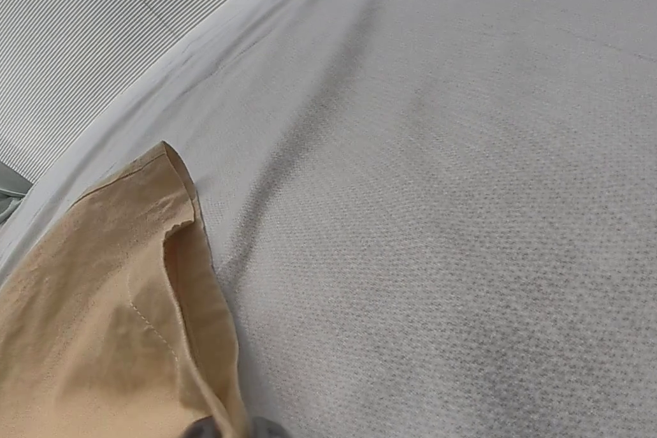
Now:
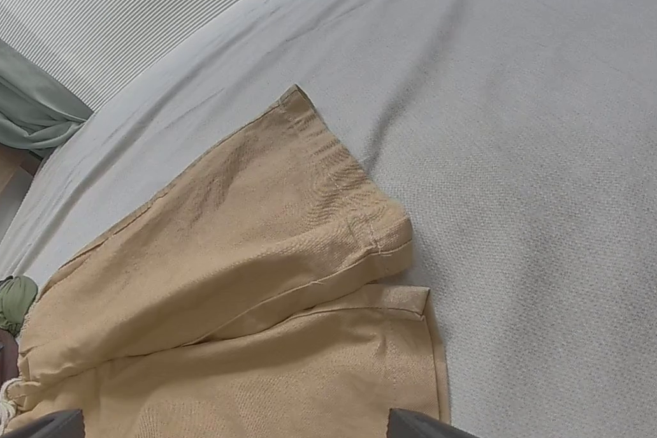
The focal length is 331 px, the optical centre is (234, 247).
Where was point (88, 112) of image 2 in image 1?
[27, 186]
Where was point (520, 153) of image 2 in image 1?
[478, 227]
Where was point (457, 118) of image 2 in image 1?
[368, 173]
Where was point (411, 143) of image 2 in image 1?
[297, 226]
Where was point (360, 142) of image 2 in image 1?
[230, 230]
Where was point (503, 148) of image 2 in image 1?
[447, 220]
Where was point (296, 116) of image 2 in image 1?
[166, 194]
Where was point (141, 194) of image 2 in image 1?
hidden
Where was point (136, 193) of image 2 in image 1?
hidden
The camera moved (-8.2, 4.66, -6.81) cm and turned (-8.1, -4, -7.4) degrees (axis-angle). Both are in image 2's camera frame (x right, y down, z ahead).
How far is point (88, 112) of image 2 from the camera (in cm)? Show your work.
Same point in image 1: (27, 186)
Lens distortion: too large to triangulate
Depth by eye ≈ 125.0 cm
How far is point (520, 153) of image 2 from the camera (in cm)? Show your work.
Same point in image 1: (478, 227)
Lens distortion: too large to triangulate
Depth by eye ≈ 15.1 cm
